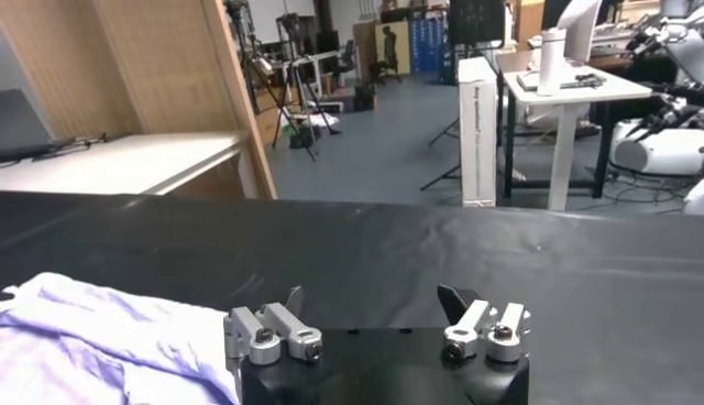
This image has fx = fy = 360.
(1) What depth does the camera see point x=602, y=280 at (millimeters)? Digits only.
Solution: 401
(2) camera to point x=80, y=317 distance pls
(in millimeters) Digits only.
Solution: 411
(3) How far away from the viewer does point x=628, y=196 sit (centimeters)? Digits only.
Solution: 206.3
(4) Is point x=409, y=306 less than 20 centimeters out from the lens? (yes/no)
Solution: No
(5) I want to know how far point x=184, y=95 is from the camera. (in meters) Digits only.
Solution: 1.638
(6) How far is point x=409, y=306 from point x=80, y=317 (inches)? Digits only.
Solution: 14.8
